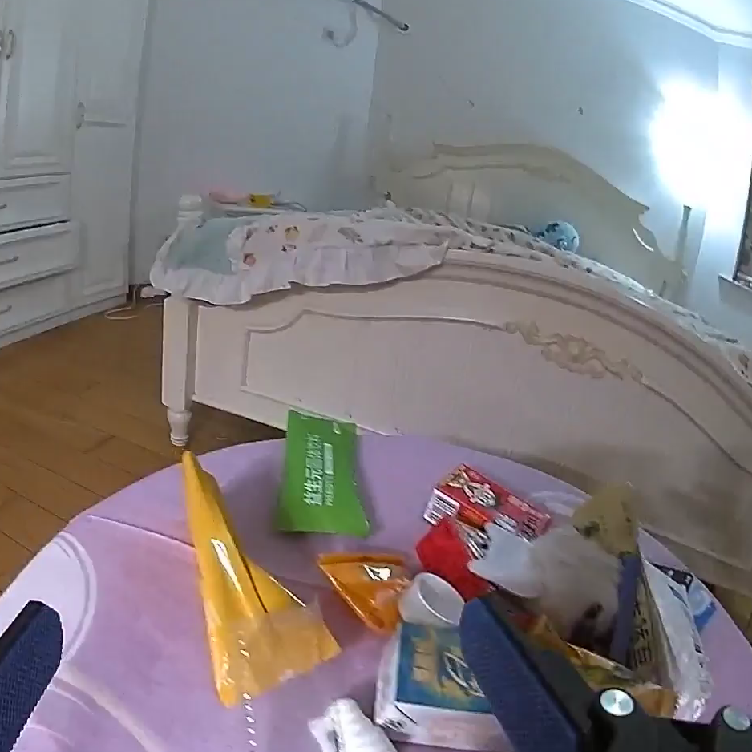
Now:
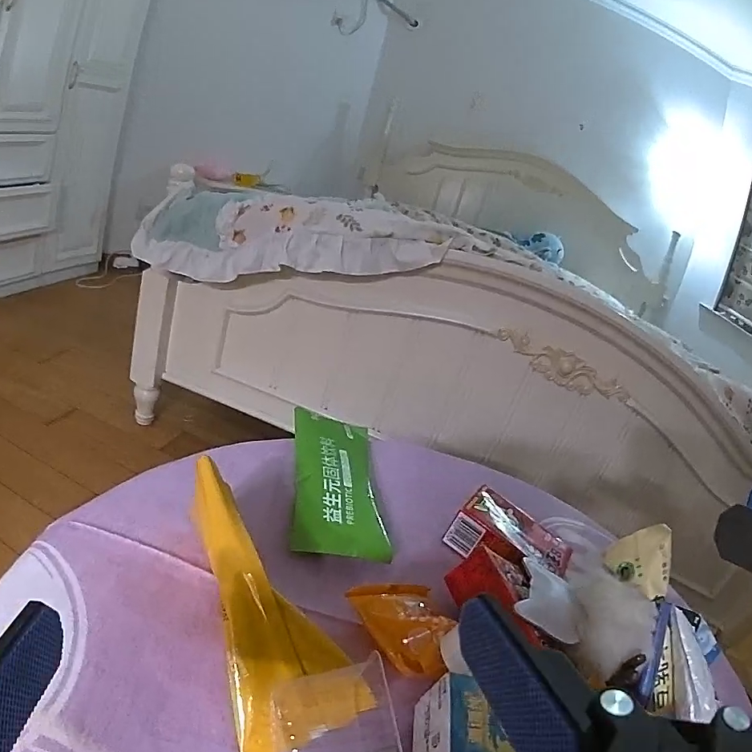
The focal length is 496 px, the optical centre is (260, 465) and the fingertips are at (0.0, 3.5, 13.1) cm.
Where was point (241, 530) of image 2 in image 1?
[212, 512]
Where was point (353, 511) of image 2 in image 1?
[333, 494]
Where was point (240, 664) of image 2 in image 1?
[215, 619]
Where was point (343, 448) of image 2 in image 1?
[328, 442]
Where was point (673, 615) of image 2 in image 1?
[644, 571]
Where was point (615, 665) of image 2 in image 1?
[575, 615]
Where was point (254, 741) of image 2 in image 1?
[229, 685]
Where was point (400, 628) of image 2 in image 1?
[367, 591]
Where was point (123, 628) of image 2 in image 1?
[126, 597]
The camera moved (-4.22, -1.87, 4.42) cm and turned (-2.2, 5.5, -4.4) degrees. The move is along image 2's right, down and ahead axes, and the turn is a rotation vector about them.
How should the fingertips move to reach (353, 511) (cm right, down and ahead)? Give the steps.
In image 1: (333, 494)
Lens distortion: small
Corrected for the turn = (333, 494) rotated by (2.2, -5.5, 4.4) degrees = (283, 478)
Shift in x = 283 - 353 = -70 px
Pixels from centre = 283 - 260 = 23 px
Depth = (focal length · move right - pixels from centre · move ahead) / shift = (496 · (-4.22) - 23 · 4.42) / (-70) = (-2093.12 - 101.66) / (-70) = -2194.78 / (-70) = 31.4 cm
Right of the camera = (x - centre x) · depth / focal length = (353 - 260) · 31.4 / 496 = 5.9 cm
Down from the camera = (y - centre y) · depth / focal length = (511 - 465) · 31.4 / 496 = 2.9 cm
Offset = (right, down, depth) - fingertips = (5.9, 2.9, 31.4) - (0.0, 3.5, 13.1) = (5.9, -0.6, 18.3) cm
Between the fingers? no
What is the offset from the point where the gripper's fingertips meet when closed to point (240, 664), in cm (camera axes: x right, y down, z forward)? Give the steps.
In image 1: (215, 619)
Lens distortion: small
Corrected for the turn = (215, 619) rotated by (2.2, -5.5, 4.4) degrees = (156, 595)
Shift in x = 156 - 240 = -84 px
Pixels from centre = 156 - 260 = -104 px
Depth = (focal length · move right - pixels from centre · move ahead) / shift = (496 · (-4.22) - (-104) · 4.42) / (-84) = (-2093.12 - (-459.68)) / (-84) = -1633.44 / (-84) = 19.4 cm
Right of the camera ≈ -0.8 cm
Down from the camera ≈ 8.2 cm
Offset = (right, down, depth) - fingertips = (-0.8, 8.2, 19.4) - (0.0, 3.5, 13.1) = (-0.8, 4.7, 6.3) cm
Between the fingers? no
